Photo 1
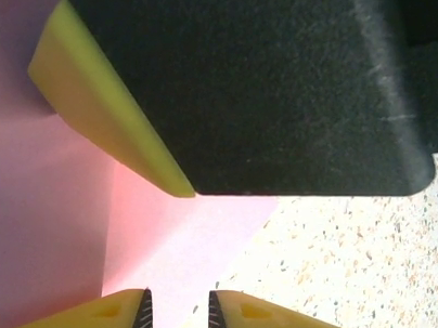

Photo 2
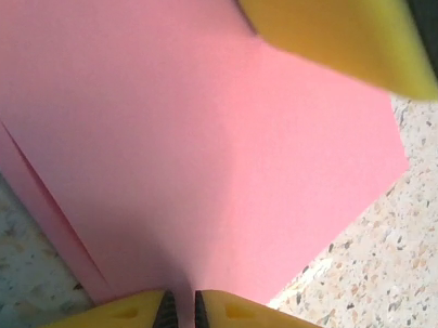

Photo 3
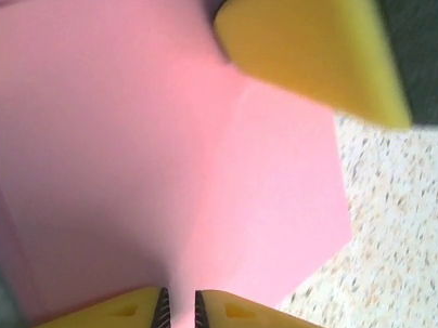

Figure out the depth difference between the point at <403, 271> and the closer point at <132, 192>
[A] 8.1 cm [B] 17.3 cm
[A] 8.1 cm
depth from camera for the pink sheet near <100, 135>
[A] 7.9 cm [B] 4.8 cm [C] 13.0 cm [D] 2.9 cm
[A] 7.9 cm
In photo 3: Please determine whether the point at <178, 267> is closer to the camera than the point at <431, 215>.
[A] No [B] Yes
[B] Yes
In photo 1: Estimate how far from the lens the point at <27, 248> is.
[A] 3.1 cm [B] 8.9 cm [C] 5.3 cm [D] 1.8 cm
[B] 8.9 cm
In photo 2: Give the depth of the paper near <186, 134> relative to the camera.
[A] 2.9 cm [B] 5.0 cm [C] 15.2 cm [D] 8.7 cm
[D] 8.7 cm
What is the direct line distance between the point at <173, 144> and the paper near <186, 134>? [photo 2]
0.3 cm
